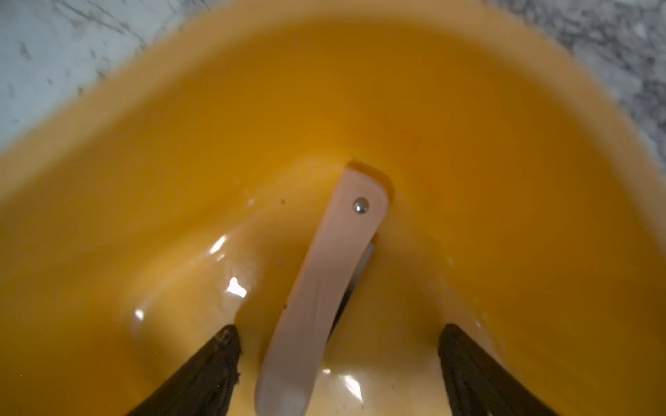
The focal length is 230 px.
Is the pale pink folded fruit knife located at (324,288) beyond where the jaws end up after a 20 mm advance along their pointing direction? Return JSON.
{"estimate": false}
